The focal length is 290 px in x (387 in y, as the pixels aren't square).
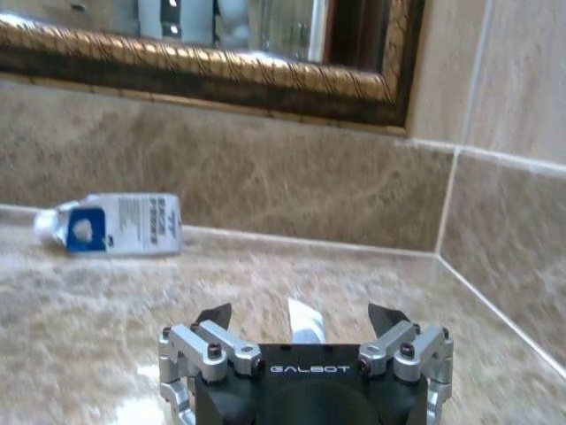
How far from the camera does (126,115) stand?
0.371 meters

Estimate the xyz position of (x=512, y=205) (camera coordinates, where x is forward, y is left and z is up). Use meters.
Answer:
(0.305, -0.241, 0.010)

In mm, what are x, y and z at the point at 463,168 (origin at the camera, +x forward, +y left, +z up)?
(384, -238, 50)

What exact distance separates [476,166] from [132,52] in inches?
17.23

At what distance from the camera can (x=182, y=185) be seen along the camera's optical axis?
15.41 inches

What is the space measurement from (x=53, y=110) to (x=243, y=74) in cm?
24.7

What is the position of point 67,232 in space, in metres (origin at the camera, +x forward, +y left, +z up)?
(0.300, 0.229, -0.011)

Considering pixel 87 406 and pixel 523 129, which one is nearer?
pixel 87 406

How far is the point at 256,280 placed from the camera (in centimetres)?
31.1

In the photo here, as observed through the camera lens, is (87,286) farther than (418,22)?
No

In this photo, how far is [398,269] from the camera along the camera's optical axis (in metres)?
0.372

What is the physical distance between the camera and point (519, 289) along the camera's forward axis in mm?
288

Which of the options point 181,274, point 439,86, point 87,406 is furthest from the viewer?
point 439,86

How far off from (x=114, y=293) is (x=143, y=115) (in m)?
0.191

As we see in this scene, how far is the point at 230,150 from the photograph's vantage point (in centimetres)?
38.6

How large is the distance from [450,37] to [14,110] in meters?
0.571

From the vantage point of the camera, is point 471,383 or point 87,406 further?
point 471,383

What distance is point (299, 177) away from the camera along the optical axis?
15.60 inches

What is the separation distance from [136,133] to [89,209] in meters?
0.106

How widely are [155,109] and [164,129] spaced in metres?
0.022

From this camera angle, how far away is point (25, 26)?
1.101ft

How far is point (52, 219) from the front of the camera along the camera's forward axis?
29.9 cm

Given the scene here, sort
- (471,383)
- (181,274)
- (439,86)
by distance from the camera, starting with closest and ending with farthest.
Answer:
(471,383) → (181,274) → (439,86)
